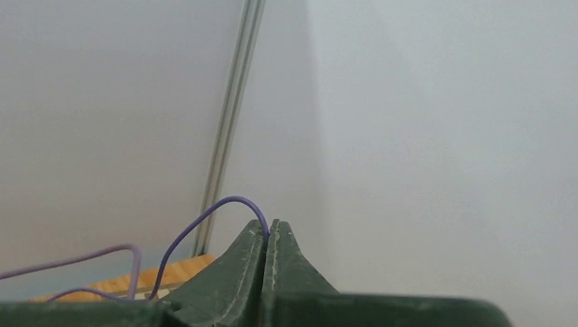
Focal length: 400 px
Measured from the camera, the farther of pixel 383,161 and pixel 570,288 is pixel 383,161.
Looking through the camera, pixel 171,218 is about 1.021 m away.
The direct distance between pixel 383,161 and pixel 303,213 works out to 0.225 m.
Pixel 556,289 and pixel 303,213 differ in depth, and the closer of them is pixel 556,289.
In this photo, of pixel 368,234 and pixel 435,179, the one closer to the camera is pixel 435,179.
